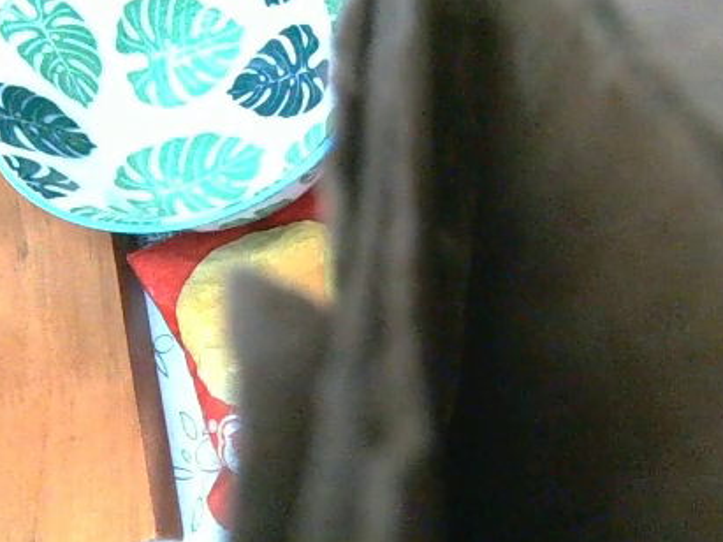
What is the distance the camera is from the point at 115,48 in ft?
0.818

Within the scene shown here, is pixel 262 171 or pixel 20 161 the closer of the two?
pixel 20 161

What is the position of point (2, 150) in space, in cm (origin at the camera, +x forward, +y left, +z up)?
(20.5, 10.0, 3.4)

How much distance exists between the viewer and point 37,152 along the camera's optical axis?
21.4cm

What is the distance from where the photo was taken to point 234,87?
0.255m

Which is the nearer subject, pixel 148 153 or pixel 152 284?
pixel 152 284

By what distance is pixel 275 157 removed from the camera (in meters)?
0.240

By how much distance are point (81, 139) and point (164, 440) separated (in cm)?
10.2

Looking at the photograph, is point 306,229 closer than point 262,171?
Yes

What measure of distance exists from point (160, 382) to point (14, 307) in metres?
0.052

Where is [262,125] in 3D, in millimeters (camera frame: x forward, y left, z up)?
(247, 34, 51)

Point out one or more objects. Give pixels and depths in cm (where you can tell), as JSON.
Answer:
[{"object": "red packet", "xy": [192, 328], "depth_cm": 20.8}, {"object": "dark cardboard wall", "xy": [630, 365]}, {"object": "leaf-patterned bowl", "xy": [164, 55], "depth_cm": 25.7}]

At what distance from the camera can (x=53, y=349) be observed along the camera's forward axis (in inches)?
8.66

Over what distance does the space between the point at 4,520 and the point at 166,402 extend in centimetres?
5.3

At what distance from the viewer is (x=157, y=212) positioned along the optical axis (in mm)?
228

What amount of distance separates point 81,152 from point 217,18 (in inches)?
2.71

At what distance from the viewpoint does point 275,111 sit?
248 millimetres

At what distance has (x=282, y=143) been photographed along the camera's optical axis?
0.242 metres
